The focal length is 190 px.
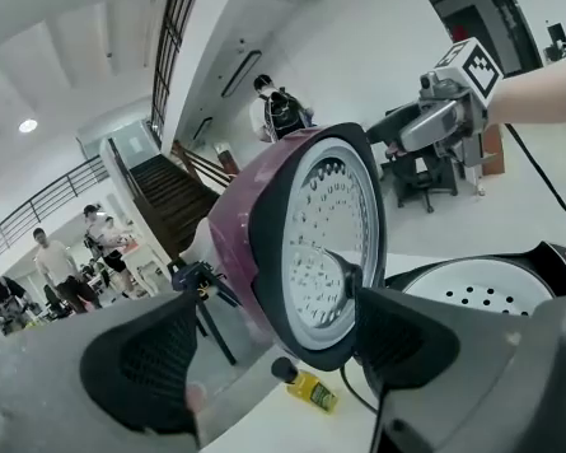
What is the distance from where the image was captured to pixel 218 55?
1.966 metres

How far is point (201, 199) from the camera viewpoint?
12.607 ft

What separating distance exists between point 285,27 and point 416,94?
6.548ft

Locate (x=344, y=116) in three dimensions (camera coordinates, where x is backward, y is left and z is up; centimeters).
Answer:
(-232.3, -86.6, 149.6)

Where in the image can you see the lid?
[319,237]

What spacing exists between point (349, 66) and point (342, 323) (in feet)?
8.882

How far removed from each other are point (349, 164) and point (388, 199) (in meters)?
2.022

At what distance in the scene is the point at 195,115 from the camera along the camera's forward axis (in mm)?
3498

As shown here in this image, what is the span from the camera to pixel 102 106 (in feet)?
11.762

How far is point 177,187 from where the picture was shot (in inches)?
159.01

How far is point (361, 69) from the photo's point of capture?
1747 mm

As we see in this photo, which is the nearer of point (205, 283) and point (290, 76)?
point (205, 283)

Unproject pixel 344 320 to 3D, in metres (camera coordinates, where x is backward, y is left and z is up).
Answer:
(-0.221, -0.073, -0.114)

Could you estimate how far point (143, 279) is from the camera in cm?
228.6

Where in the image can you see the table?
[276,446]

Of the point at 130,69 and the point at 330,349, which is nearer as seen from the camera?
the point at 330,349

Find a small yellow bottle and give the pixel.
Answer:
[310,391]

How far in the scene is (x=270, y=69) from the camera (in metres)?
2.471

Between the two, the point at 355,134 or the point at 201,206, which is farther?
the point at 201,206

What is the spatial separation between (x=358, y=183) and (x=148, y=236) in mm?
2582
